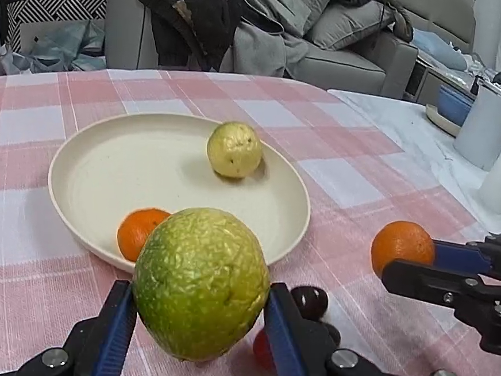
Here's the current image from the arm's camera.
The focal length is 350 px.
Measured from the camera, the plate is 29 cm away.
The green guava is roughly 5 cm across.
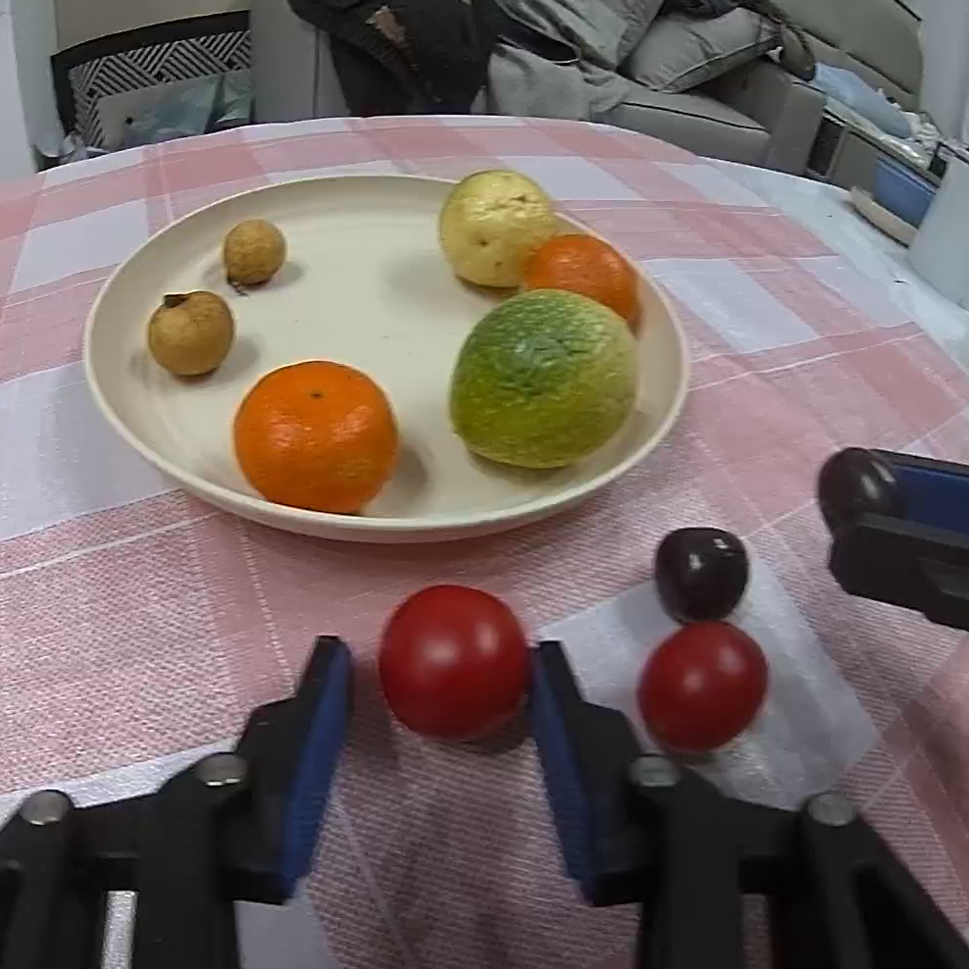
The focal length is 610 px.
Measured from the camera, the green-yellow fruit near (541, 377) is 14 cm away.
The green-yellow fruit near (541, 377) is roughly 5 cm across.
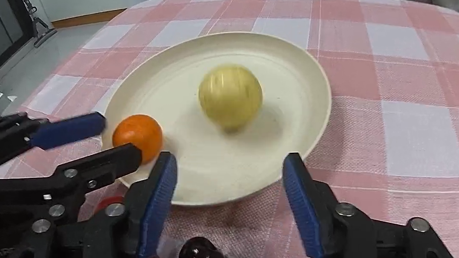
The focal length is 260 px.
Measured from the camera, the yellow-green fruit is 18 cm away.
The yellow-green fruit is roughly 5 cm across.
